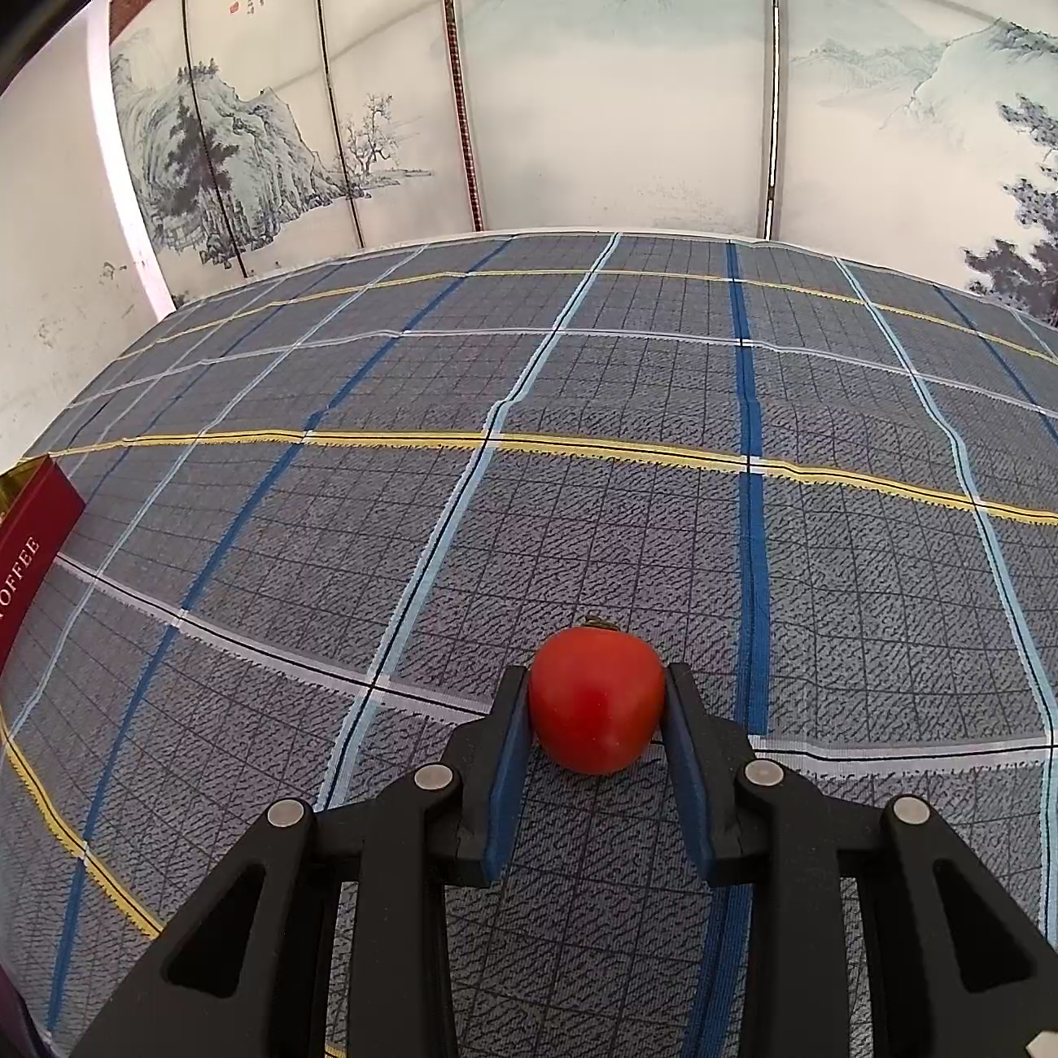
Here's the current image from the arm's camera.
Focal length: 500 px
I'd like to know the width of the red tomato at pixel (597, 710). Round it. 3 cm
Can you measure the plaid tablecloth at pixel (681, 504) to the red tomato at pixel (597, 710)? Round it. 9 cm
Which is the more distant of the red tomato at pixel (597, 710) and the plaid tablecloth at pixel (681, 504)? the plaid tablecloth
